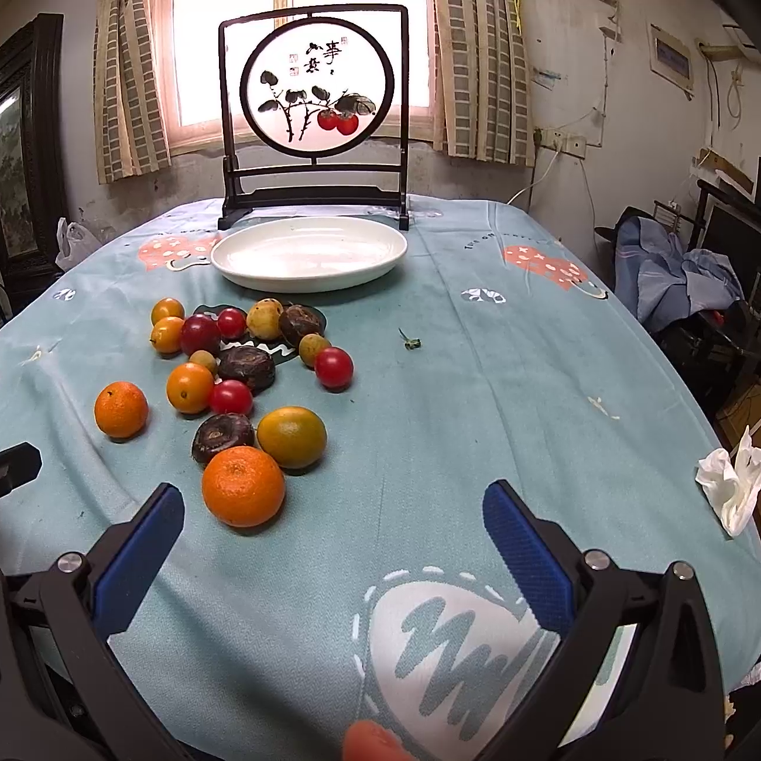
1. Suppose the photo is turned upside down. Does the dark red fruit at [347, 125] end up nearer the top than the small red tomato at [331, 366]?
No.
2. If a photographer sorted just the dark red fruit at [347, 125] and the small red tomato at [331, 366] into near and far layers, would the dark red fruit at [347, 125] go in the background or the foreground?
The background.
